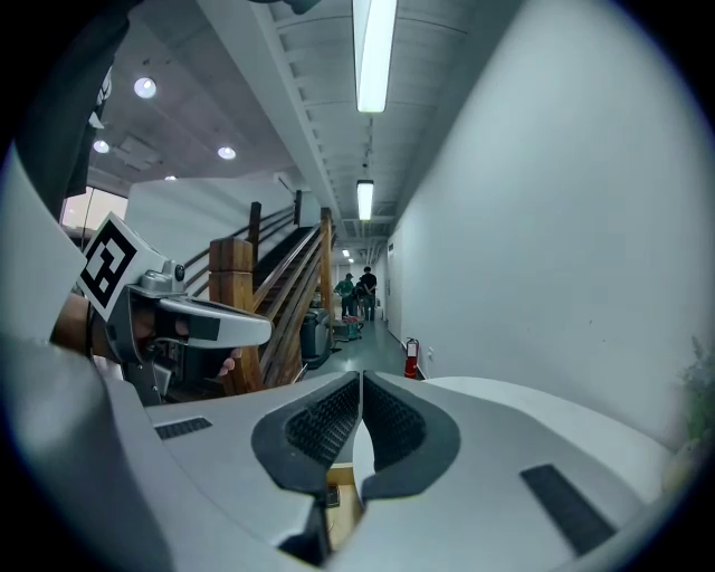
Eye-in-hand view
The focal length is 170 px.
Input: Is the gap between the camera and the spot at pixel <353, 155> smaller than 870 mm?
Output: No
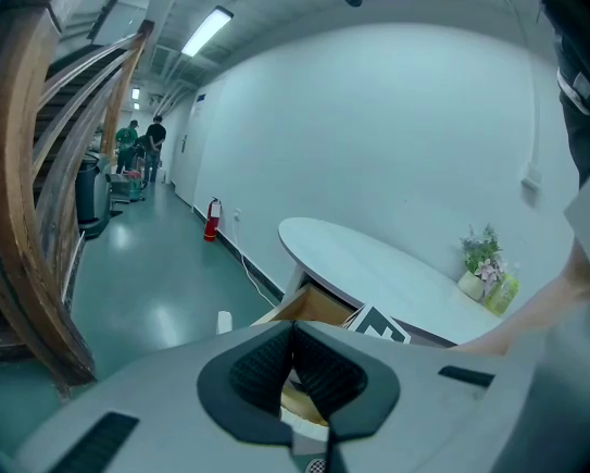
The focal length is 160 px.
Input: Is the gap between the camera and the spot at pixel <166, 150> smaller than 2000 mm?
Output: No
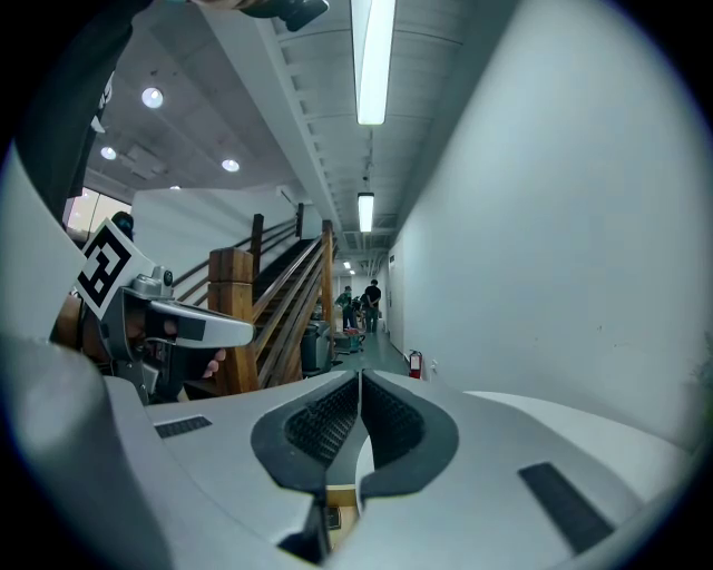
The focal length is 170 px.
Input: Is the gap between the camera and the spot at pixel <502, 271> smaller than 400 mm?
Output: No
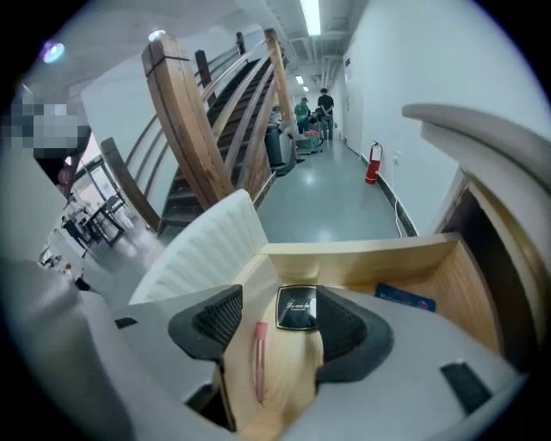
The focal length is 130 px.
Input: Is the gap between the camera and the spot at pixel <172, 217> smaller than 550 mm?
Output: No
